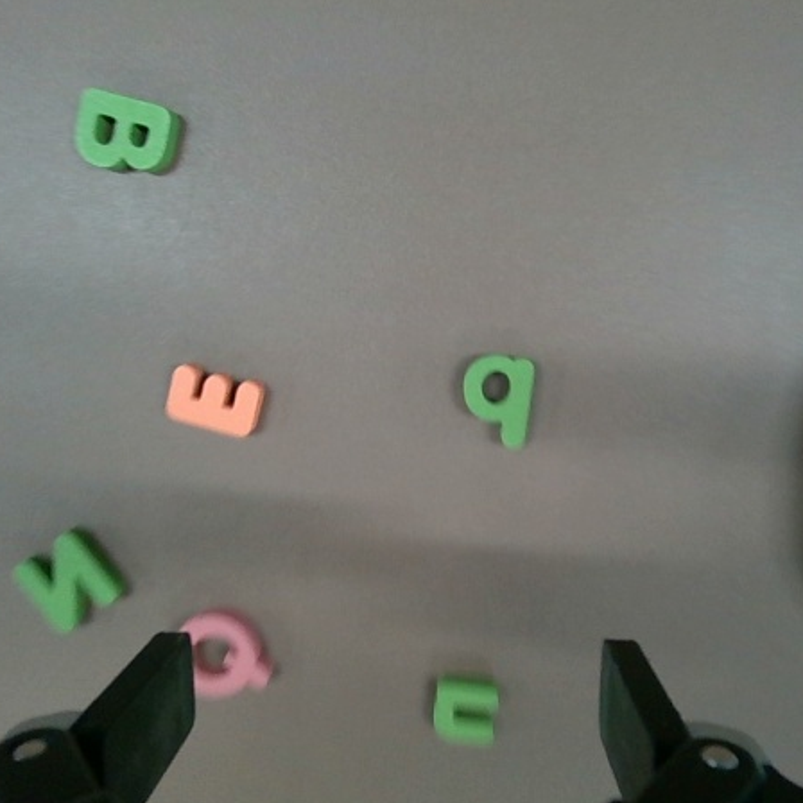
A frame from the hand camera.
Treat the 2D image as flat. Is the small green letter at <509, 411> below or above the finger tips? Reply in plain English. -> The small green letter at <509, 411> appears above the finger tips in the 2D image.
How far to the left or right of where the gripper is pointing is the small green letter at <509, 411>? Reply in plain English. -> Lining my fingers up with the small green letter at <509, 411> takes a sideways move of 35 millimeters to the right.
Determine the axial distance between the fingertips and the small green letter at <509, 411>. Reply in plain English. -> The gripper's remaining advance to be level with the small green letter at <509, 411> is 93 millimeters.
